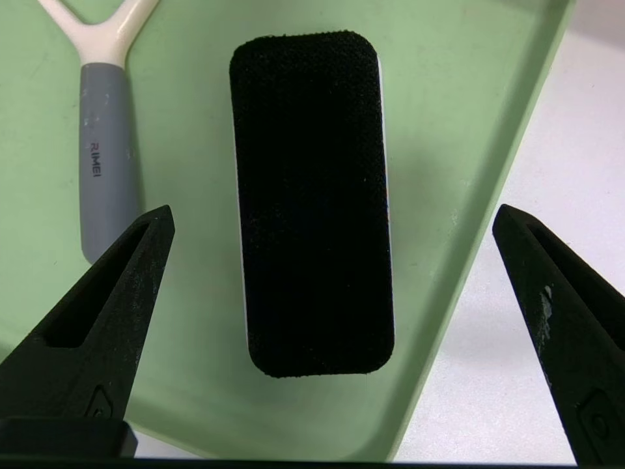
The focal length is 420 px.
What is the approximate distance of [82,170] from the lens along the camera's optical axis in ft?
0.546

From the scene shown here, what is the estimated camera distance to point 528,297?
101 millimetres

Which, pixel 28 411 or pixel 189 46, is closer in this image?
pixel 28 411

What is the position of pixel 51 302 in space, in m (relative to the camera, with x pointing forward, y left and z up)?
(0.189, 0.121, -0.031)

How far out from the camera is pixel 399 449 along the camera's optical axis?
19.0 centimetres

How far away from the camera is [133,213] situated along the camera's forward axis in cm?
17.3

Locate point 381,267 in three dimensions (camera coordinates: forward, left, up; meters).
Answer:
(0.158, -0.025, -0.012)

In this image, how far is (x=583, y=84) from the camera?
18.7 cm

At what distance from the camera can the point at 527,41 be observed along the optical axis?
184 mm

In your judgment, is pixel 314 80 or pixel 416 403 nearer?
pixel 314 80

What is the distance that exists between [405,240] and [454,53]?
0.083m

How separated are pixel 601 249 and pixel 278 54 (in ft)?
0.526

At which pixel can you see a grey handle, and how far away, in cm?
(101,163), 16.5 cm

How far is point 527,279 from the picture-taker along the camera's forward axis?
0.101 metres

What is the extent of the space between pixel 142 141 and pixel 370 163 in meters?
0.103

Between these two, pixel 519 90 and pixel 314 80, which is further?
pixel 519 90

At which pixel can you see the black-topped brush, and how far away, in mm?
(312, 129), 157 mm

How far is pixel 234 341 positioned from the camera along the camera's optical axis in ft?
0.620

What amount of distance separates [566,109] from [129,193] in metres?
0.190
